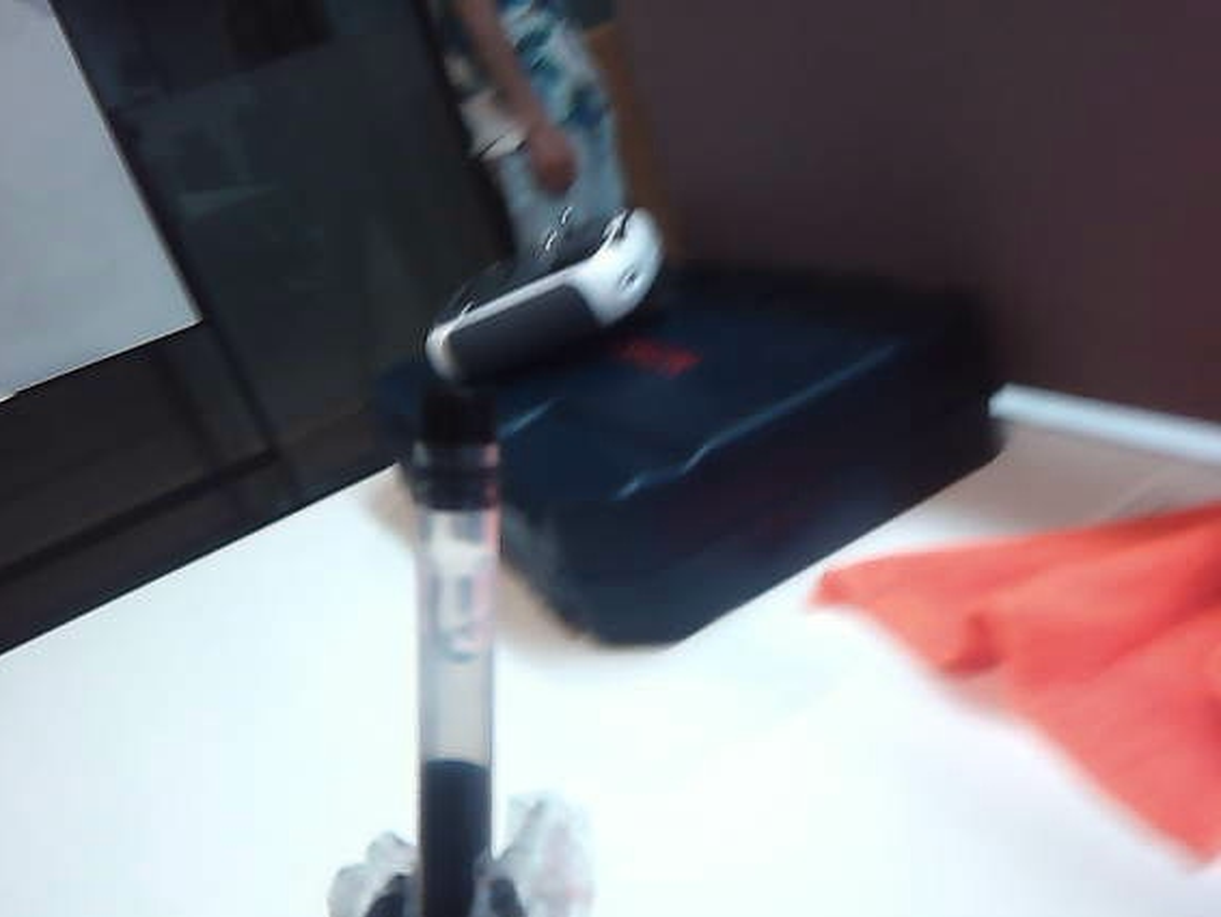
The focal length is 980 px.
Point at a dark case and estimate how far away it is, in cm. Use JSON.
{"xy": [710, 447], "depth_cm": 46.1}
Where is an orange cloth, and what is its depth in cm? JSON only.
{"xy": [1099, 620], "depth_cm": 36.9}
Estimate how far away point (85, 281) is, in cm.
210.7
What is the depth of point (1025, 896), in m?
0.31
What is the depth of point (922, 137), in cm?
51.6
